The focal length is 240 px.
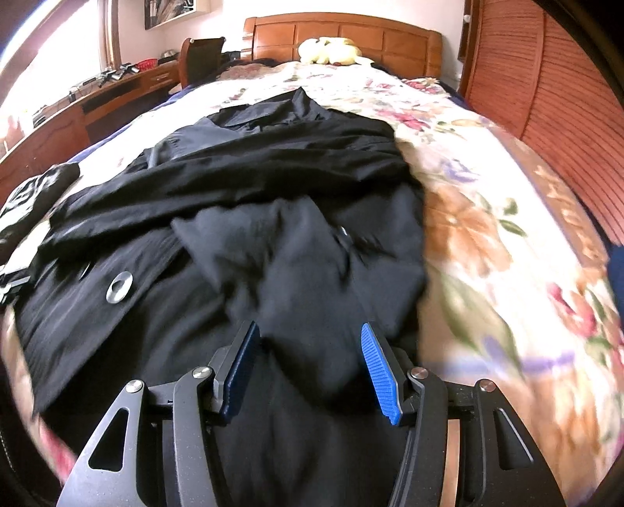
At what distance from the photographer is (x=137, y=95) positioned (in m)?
0.889

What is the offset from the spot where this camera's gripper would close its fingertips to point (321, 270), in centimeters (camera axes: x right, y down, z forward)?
(0.5, -3.1, 2.1)

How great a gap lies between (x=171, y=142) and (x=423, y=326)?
1.327 feet

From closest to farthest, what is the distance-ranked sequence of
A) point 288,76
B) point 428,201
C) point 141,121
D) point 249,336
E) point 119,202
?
1. point 249,336
2. point 119,202
3. point 428,201
4. point 141,121
5. point 288,76

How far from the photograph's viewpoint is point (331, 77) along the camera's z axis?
90.9cm

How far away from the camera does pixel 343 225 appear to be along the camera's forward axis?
192mm

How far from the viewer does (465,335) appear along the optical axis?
13.8 cm

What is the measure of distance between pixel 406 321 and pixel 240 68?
1509mm

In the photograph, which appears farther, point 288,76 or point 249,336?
point 288,76

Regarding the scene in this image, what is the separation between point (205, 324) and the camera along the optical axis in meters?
0.126

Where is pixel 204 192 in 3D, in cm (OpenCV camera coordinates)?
(-9.3, -6.0, 19.7)

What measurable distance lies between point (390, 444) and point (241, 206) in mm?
195

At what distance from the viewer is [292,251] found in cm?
16.3

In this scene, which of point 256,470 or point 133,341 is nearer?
point 256,470

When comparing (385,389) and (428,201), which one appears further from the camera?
(428,201)

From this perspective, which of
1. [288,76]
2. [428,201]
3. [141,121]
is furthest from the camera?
[288,76]

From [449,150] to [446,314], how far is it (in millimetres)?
358

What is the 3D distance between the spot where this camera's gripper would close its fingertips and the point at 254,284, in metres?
0.044

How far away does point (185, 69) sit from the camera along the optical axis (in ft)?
2.559

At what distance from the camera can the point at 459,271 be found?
0.590 feet

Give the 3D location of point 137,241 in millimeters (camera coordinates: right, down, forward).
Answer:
(-144, -16, 169)

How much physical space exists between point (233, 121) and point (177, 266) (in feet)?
1.139

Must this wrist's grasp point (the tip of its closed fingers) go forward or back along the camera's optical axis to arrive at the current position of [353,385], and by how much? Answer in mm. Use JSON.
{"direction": "back", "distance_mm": 24}

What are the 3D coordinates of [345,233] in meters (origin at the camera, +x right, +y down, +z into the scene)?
(0.024, -0.020, 0.173)

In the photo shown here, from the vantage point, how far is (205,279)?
0.147 metres

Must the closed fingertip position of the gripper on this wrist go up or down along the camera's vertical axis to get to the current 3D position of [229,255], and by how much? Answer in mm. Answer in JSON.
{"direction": "up", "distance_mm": 41}
